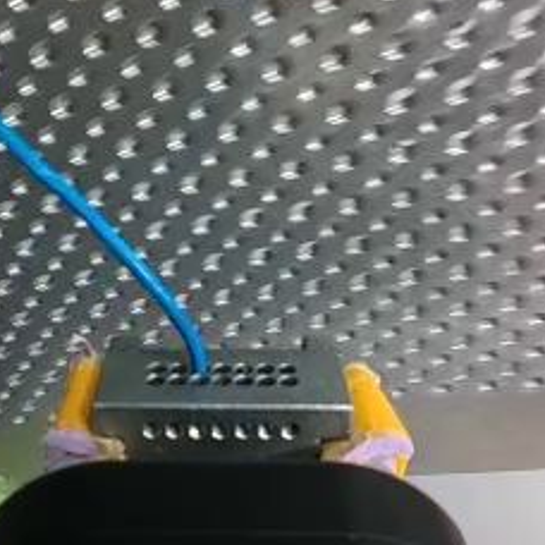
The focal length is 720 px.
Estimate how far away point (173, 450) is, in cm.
11.6
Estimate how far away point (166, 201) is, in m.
0.290
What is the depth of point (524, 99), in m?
0.247
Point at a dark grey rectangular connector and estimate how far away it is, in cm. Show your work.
Location: (256, 409)
Endpoints: (96, 399), (347, 399)
Size in pixels = 347 - 96 = 251 px
Physical size ≈ 4.0 cm
Distance from the camera = focal length · physical size / size in pixels = 720 · 4.0 / 251 = 11.5 cm
